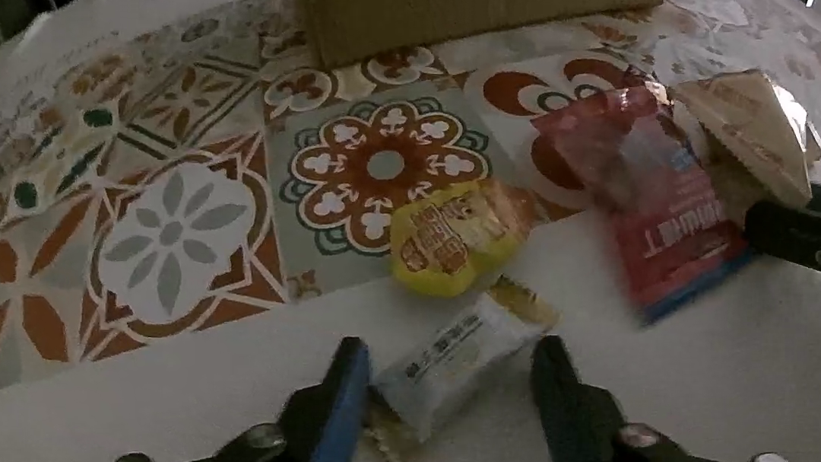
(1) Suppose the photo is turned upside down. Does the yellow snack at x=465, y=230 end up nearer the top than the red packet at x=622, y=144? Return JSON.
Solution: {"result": "yes"}
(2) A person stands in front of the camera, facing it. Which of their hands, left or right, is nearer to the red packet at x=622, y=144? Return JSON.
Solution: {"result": "left"}
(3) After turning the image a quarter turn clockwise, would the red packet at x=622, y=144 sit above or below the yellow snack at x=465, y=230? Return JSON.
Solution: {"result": "below"}
